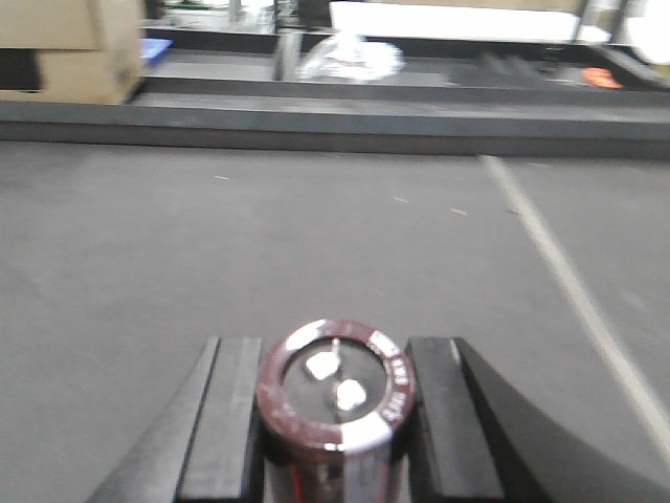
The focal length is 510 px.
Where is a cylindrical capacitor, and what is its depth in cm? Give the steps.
Pixel: (336, 383)
Edge pixels: (260, 411), (409, 411)
Size in pixels = 409 - 260 = 149 px
True size ≈ 2.7 cm
Distance = focal length · true size / size in pixels = 510 · 2.7 / 149 = 9.2 cm
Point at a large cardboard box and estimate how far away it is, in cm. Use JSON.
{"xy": [87, 57], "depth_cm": 91.8}
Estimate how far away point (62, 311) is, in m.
0.60
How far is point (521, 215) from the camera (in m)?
0.84
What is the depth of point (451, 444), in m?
0.08
